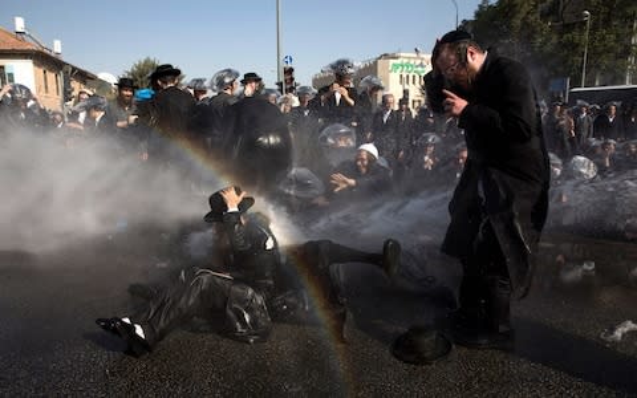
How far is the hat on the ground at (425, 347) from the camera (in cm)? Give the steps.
Endpoints: (391, 346), (452, 346)
Real span ~ 35.4 cm
Span in the image = 452 - 391 = 61 px
Focal length ~ 540 px
Depth = focal length * real span / span in the image = 540 * 35.4 / 61 = 313.4 cm
